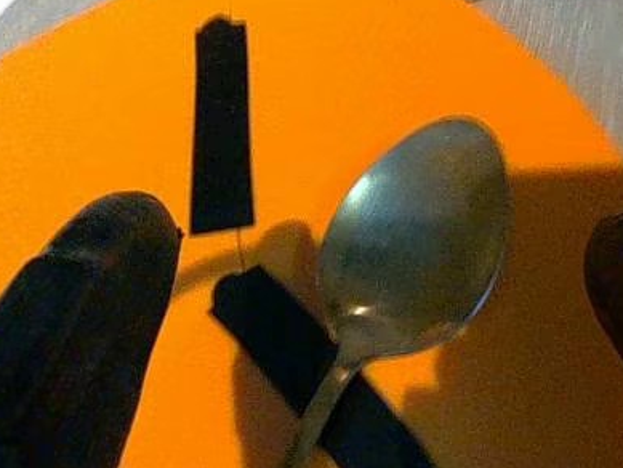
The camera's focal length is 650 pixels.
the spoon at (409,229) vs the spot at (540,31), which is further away The spot at (540,31).
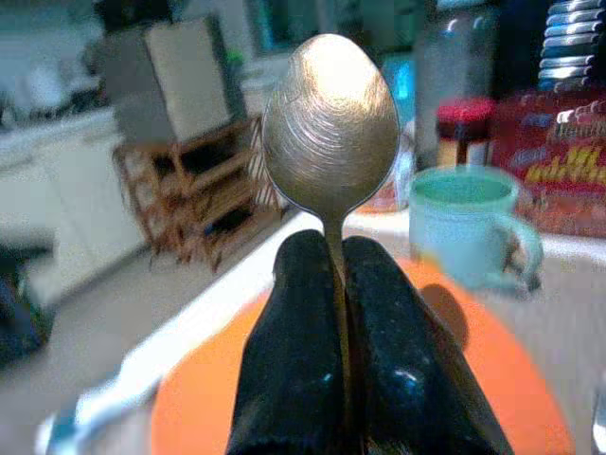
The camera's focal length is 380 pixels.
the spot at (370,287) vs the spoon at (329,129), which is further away The spoon at (329,129).
